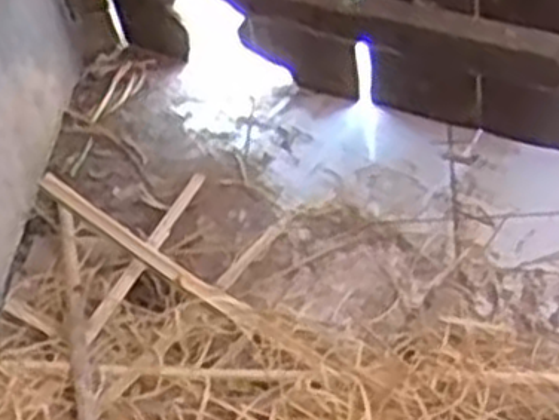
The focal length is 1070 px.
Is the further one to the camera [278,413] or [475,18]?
[475,18]

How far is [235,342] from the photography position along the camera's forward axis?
1179mm

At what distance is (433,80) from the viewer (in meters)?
1.604

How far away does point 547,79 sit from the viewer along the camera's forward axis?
4.962 feet

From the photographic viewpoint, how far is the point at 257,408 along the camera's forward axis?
3.581ft

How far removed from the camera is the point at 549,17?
142.2cm

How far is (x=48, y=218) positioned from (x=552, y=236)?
0.693 m

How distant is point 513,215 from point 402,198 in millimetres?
155

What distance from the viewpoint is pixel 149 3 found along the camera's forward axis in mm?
1738

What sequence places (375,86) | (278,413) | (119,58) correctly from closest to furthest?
(278,413) → (375,86) → (119,58)

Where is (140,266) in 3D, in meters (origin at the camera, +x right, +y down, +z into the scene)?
(-0.174, 0.071, 1.355)

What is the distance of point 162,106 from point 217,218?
29.2cm

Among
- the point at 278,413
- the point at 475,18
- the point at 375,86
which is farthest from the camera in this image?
the point at 375,86

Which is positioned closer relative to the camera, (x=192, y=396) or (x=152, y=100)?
(x=192, y=396)

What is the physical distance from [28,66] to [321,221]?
19.47 inches

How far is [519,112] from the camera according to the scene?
5.232 ft

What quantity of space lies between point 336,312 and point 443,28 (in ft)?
1.503

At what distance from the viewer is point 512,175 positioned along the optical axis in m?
1.469

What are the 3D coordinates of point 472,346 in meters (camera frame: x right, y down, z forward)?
(0.215, 0.152, 1.174)

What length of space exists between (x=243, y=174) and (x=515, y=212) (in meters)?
0.394

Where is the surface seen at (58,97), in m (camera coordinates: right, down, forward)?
(-0.336, -0.172, 1.669)

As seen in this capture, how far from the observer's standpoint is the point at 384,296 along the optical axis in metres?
1.320
